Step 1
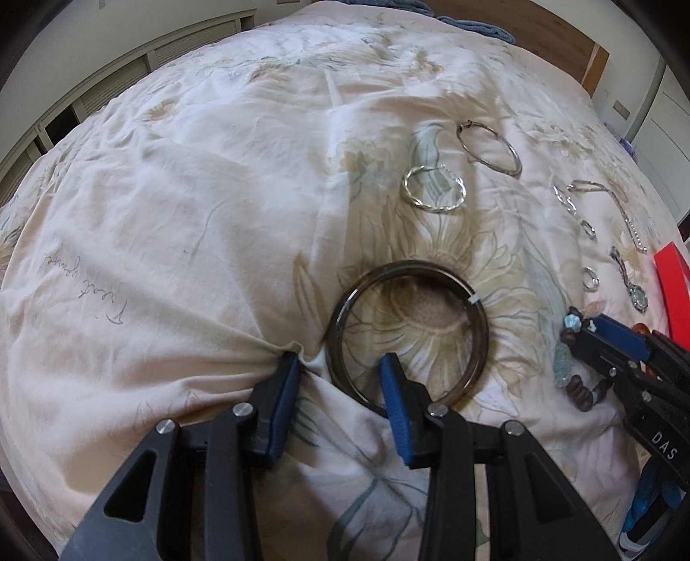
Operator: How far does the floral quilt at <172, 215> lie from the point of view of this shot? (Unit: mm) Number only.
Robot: 115
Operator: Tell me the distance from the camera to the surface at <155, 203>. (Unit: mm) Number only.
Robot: 122
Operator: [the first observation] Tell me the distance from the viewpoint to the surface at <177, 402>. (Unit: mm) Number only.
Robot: 83
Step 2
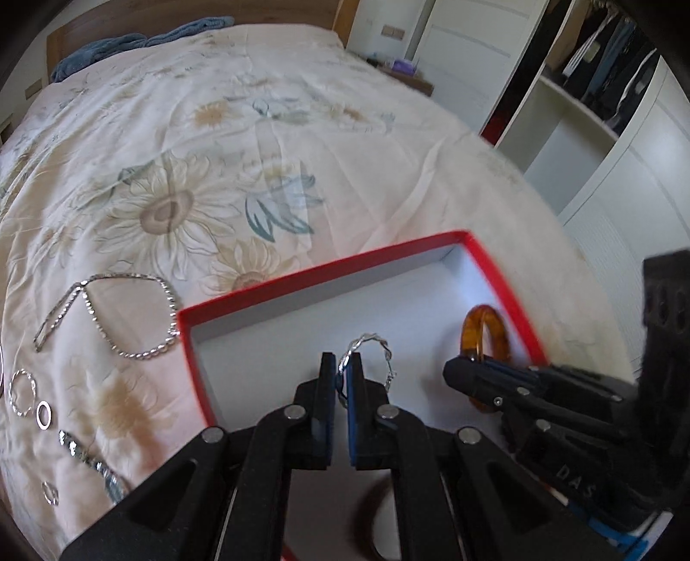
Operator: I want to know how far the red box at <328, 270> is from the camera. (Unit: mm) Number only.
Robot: 138
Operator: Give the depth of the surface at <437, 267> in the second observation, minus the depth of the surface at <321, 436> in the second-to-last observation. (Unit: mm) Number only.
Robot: 117
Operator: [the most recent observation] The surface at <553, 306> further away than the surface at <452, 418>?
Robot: yes
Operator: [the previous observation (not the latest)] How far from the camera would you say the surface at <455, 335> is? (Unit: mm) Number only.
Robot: 109
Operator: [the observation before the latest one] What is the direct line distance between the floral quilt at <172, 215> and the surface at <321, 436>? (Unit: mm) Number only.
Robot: 128
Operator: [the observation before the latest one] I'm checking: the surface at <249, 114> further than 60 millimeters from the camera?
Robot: yes
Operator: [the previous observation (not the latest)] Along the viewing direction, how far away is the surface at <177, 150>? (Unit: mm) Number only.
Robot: 143
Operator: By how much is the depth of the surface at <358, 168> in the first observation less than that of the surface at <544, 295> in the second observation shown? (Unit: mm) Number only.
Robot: 101
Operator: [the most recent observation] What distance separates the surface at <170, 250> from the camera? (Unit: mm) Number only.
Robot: 160
